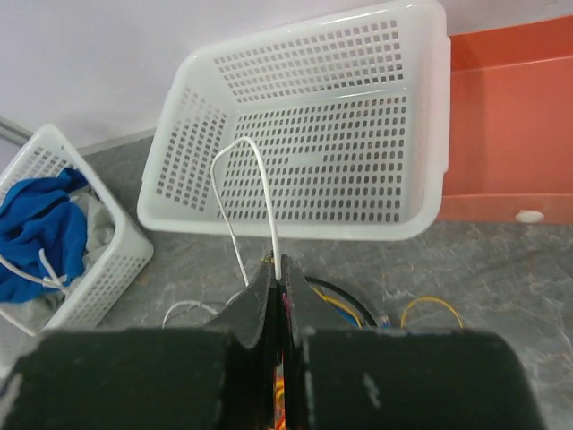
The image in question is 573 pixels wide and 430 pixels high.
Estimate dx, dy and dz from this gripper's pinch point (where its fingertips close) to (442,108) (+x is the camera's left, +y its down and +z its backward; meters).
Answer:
(-0.143, -0.116, -0.161)

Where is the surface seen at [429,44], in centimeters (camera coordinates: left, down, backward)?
(-14.6, -17.4, -35.1)

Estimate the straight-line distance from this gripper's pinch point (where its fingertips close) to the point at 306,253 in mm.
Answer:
287

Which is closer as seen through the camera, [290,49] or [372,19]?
[372,19]

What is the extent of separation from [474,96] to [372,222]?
192 millimetres

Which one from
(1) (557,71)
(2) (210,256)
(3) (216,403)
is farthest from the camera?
(2) (210,256)

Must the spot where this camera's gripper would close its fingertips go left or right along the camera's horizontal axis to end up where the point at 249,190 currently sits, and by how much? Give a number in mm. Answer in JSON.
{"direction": "left", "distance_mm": 48}

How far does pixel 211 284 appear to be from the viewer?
1.562 feet

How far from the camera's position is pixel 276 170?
0.485 m

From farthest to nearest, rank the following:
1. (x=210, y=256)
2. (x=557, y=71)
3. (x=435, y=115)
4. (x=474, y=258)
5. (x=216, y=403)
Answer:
(x=210, y=256), (x=557, y=71), (x=474, y=258), (x=435, y=115), (x=216, y=403)

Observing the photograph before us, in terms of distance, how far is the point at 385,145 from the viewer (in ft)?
1.432

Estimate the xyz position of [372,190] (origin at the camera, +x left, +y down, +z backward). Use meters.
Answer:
(-0.106, -0.030, -0.420)

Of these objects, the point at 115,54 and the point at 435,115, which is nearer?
the point at 435,115

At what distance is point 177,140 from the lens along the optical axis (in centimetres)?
47.7

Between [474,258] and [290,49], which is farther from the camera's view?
[290,49]

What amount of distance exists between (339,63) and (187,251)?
332mm

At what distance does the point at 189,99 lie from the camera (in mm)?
494

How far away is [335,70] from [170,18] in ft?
0.727

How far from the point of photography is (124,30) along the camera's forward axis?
0.465 meters

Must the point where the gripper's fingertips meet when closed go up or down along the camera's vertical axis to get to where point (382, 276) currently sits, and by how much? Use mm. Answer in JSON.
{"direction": "down", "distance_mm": 46}

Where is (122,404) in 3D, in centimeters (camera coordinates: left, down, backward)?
(1.4, 1.6, -3.0)

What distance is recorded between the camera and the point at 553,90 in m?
0.373

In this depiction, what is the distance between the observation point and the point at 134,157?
642mm

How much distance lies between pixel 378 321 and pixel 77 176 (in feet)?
1.709

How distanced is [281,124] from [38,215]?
1.210 ft

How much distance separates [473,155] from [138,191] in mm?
511

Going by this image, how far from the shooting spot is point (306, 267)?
42.7 centimetres
